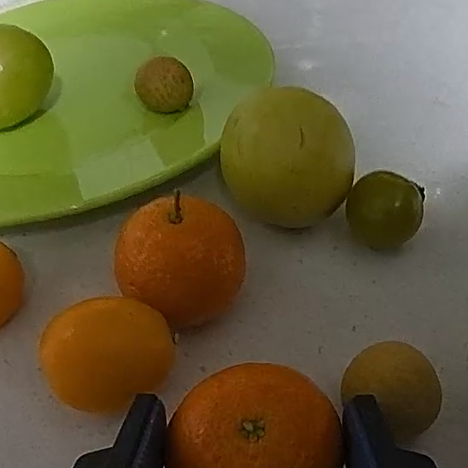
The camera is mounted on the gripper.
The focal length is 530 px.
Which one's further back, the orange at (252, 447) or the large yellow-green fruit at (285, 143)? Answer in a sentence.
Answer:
Of the two, the orange at (252, 447) and the large yellow-green fruit at (285, 143), the farther is the large yellow-green fruit.
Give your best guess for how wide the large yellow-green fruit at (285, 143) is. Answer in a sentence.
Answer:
The large yellow-green fruit at (285, 143) measures 46 mm across.
